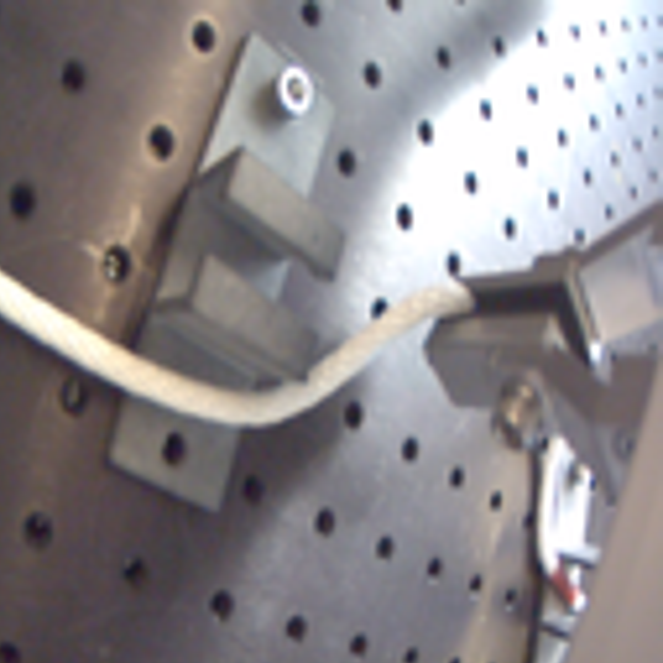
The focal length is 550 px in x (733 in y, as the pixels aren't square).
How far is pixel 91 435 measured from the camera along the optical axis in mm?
112

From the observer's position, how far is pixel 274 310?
0.11 meters

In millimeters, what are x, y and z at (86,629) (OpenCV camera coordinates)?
(-56, 51, 110)

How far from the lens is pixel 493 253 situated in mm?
190

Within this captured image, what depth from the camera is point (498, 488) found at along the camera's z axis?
19.3 centimetres

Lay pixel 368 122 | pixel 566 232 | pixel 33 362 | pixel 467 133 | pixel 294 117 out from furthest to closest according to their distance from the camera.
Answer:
pixel 566 232 > pixel 467 133 > pixel 368 122 > pixel 294 117 > pixel 33 362

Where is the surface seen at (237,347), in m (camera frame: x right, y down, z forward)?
(-0.019, 0.002, 0.110)

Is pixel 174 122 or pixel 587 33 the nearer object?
pixel 174 122

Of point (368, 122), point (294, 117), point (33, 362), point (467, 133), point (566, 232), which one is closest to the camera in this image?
point (33, 362)

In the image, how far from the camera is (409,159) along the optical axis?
16.6cm

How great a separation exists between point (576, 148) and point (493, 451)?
0.12 m

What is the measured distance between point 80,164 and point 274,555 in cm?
8.7

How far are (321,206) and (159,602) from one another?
88 mm

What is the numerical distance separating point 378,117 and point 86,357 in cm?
9.9

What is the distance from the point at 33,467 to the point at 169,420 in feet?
0.10

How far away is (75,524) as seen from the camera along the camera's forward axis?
0.11m

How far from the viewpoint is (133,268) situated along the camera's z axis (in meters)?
0.12

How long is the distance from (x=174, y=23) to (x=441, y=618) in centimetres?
16.1

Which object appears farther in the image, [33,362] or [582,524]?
[582,524]

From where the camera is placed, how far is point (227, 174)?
10.4 cm

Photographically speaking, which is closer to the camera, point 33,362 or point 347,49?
point 33,362

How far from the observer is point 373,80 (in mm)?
163

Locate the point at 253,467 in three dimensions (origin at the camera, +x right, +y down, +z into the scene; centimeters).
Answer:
(-2.0, 2.6, 13.6)
